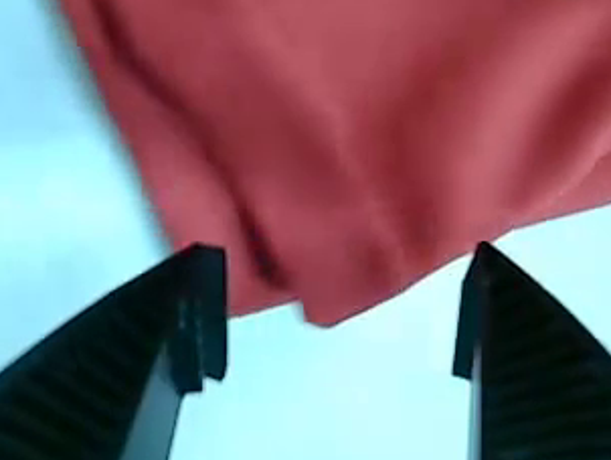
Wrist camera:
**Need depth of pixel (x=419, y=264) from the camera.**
The depth is 16.6 cm.

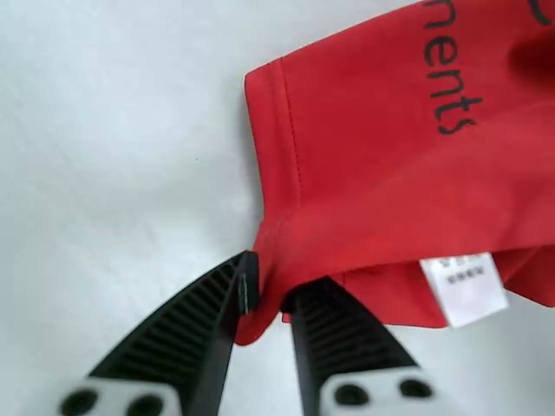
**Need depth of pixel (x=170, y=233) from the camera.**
The depth is 20.6 cm.

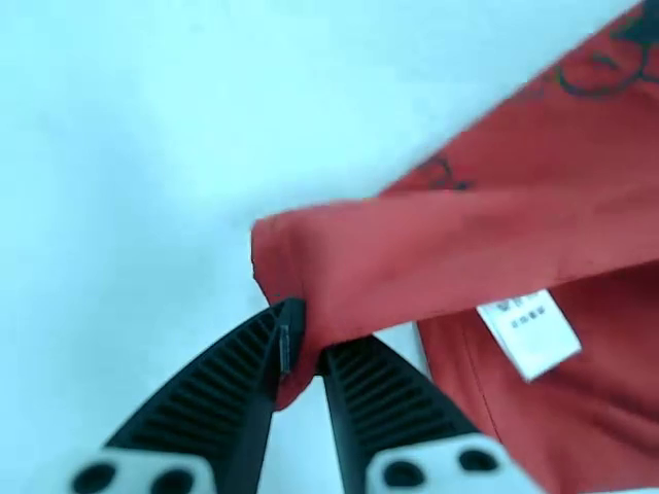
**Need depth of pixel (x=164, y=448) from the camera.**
The depth is 8.0 cm.

